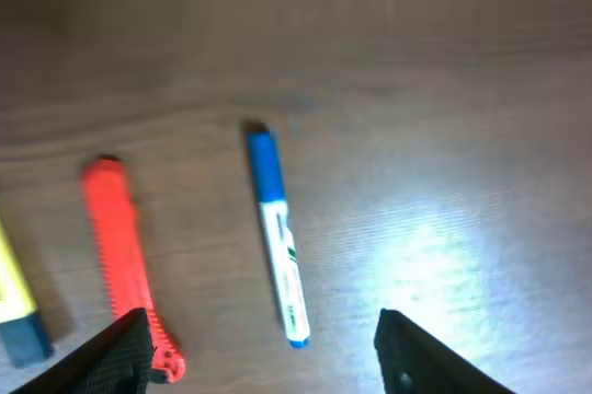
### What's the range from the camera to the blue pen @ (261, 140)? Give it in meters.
About 0.195m from the camera.

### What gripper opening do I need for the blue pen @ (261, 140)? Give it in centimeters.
I'd put it at 1.6cm.

